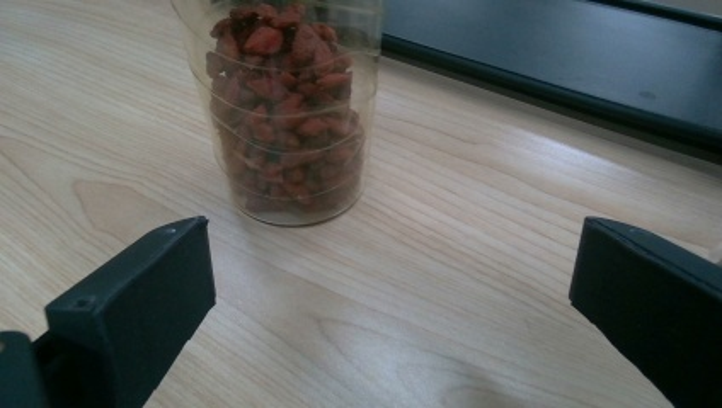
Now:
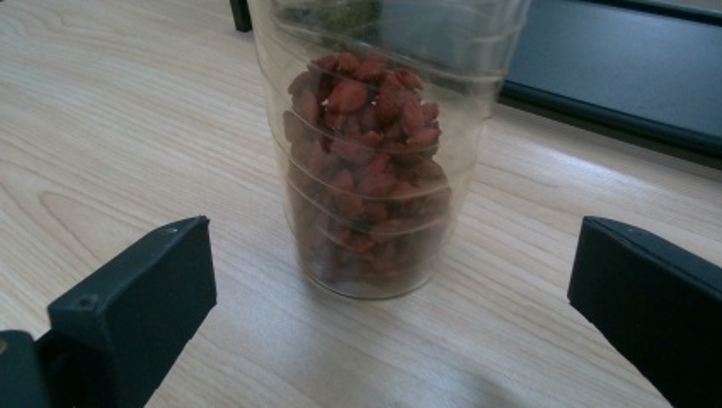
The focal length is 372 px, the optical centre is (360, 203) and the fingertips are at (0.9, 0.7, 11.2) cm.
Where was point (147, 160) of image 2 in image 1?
[99, 112]
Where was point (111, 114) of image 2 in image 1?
[68, 73]
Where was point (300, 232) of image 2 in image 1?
[227, 164]
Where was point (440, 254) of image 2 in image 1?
[357, 191]
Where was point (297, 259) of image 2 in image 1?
[229, 194]
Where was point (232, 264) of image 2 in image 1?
[170, 198]
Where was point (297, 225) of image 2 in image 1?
[223, 157]
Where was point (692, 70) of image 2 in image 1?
[615, 50]
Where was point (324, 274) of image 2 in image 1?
[249, 203]
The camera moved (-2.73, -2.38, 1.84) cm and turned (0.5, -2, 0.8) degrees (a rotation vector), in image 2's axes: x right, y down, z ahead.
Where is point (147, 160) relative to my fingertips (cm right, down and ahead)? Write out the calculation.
In image 1: (99, 112)
Lens distortion: small
Without the rotation = (99, 112) rotated by (-0.5, 2, -0.8) degrees = (117, 121)
Parallax in y = 121 − 160 = -39 px
Pixels from centre = 121 − 203 = -82 px
Depth = (focal length × move down − pixels from centre × move ahead) / parallax = (372 × (-2.38) − (-82) × 1.84) / (-39) = (-885.36 − (-150.88)) / (-39) = -734.48 / (-39) = 18.8 cm
Right of the camera = (x − centre x) × depth / focal length = (147 − 360) × 18.8 / 372 = -10.8 cm
Down from the camera = (y − centre y) × depth / focal length = (160 − 203) × 18.8 / 372 = -2.2 cm
From the fingertips = (right, down, depth) − fingertips = (-10.8, -2.2, 18.8) − (0.9, 0.7, 11.2) = (-11.7, -2.9, 7.6) cm
Is that point where the fingertips would close? no
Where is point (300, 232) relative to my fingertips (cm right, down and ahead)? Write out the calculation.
In image 1: (227, 164)
Lens distortion: small
Without the rotation = (227, 164) rotated by (-0.5, 2, -0.8) degrees = (241, 169)
Parallax in y = 169 − 232 = -63 px
Pixels from centre = 169 − 203 = -34 px
Depth = (focal length × move down − pixels from centre × move ahead) / parallax = (372 × (-2.38) − (-34) × 1.84) / (-63) = (-885.36 − (-62.56)) / (-63) = -822.8 / (-63) = 13.1 cm
Right of the camera = (x − centre x) × depth / focal length = (300 − 360) × 13.1 / 372 = -2.1 cm
Down from the camera = (y − centre y) × depth / focal length = (232 − 203) × 13.1 / 372 = 1.0 cm
From the fingertips = (right, down, depth) − fingertips = (-2.1, 1.0, 13.1) − (0.9, 0.7, 11.2) = (-3.0, 0.3, 1.9) cm
Is that point where the fingertips would close? no
